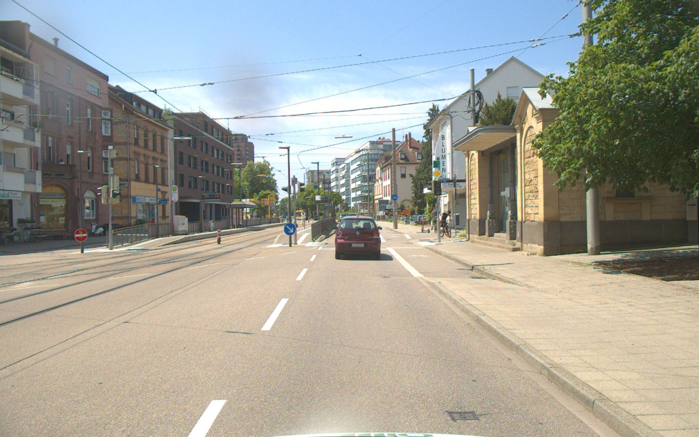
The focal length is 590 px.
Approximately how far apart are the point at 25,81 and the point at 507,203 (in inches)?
1260

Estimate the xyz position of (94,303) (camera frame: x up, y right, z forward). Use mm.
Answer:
(-1519, -4719, 10636)

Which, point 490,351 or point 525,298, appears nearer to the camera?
point 490,351

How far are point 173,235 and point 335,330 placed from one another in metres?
35.2

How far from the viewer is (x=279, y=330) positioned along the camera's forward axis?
7.56 metres

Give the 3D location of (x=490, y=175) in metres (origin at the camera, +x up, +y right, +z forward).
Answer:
(1.68, 6.08, 26.34)

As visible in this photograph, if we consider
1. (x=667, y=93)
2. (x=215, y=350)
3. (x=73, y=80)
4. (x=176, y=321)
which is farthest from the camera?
(x=73, y=80)

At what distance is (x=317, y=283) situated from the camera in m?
12.7

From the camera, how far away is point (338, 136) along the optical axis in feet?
185

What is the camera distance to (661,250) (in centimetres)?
1716

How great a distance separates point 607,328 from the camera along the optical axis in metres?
7.29

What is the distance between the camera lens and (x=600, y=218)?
59.7 feet

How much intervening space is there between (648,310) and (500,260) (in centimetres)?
920

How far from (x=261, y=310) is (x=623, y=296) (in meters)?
5.92

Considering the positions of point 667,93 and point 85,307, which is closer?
point 85,307

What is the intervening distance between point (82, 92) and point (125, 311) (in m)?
47.2

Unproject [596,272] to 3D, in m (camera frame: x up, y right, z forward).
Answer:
(-1.23, 5.41, 13.18)

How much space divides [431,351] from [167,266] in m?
13.6

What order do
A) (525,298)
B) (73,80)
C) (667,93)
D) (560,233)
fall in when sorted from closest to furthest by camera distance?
(525,298) < (667,93) < (560,233) < (73,80)

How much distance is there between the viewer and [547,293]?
10.5 meters

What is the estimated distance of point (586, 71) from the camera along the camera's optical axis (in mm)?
13673

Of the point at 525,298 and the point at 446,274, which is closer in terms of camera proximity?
the point at 525,298

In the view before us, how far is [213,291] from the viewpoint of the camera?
11.7 metres
